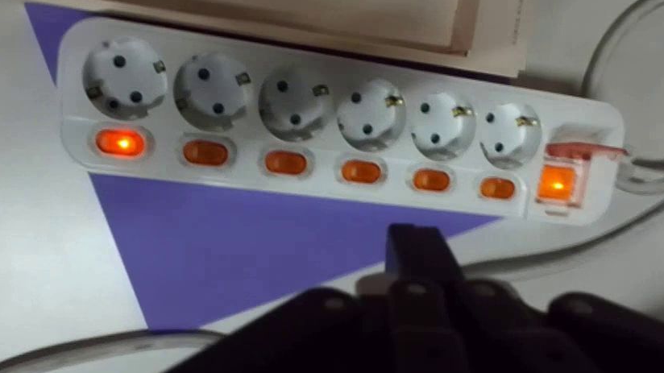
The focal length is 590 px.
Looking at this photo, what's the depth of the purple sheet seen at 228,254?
~35.2 centimeters

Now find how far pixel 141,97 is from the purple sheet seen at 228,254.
~10.6 centimeters

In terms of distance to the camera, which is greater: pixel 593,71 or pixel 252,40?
pixel 593,71

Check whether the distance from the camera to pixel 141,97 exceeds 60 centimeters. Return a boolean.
false

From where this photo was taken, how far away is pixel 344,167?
~32.1 centimeters

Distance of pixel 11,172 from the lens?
~31.3 centimeters

